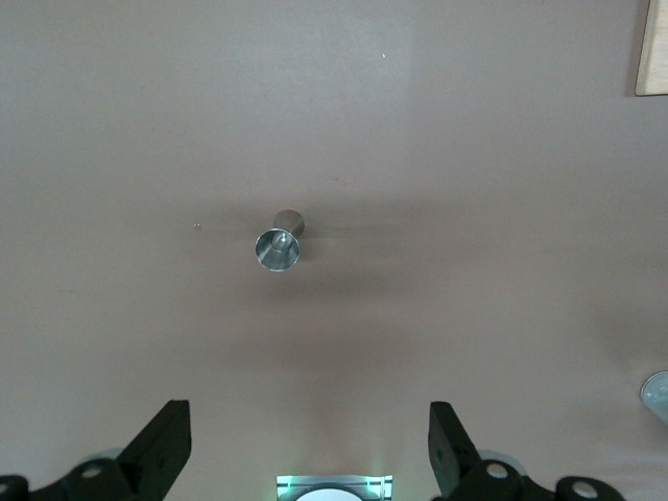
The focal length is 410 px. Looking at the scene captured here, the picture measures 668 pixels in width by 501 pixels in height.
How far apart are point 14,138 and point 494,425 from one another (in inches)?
31.35

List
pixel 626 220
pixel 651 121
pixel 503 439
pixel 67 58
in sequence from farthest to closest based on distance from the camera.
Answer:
pixel 503 439, pixel 626 220, pixel 651 121, pixel 67 58

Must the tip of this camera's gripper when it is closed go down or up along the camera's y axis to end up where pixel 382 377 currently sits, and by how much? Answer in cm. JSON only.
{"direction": "down", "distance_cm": 12.5}

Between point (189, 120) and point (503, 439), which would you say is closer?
point (189, 120)

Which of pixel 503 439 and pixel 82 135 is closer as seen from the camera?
pixel 82 135

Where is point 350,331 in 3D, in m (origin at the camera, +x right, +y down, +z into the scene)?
(0.018, 0.112, 0.594)

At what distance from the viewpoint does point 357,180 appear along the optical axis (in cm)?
52.6

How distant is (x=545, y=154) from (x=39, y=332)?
2.459 feet

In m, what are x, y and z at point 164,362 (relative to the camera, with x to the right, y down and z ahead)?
(-0.261, 0.162, 0.605)

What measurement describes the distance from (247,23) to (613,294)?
2.014 feet

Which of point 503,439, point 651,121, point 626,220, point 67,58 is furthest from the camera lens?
point 503,439

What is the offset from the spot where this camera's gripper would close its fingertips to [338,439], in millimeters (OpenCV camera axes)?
(12, 238, 490)

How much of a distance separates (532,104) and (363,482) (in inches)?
25.01

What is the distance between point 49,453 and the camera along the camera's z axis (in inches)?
25.71

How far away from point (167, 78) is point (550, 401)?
2.362 feet

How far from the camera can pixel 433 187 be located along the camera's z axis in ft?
1.742

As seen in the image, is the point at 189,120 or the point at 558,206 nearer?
the point at 189,120

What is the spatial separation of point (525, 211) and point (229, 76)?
41.9 cm

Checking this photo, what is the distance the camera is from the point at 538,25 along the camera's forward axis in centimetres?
47.4

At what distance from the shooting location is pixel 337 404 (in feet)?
2.075

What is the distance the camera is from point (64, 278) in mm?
561

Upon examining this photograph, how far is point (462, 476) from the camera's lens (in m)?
0.111

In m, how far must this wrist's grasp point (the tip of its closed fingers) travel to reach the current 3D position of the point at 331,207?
0.393

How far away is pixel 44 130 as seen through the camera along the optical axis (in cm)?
50.0

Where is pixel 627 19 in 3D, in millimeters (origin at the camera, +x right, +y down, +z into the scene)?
(341, -277, 473)

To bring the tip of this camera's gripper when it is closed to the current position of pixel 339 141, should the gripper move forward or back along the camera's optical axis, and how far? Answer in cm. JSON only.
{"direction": "forward", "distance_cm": 34.7}

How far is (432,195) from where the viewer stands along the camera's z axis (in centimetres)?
53.4
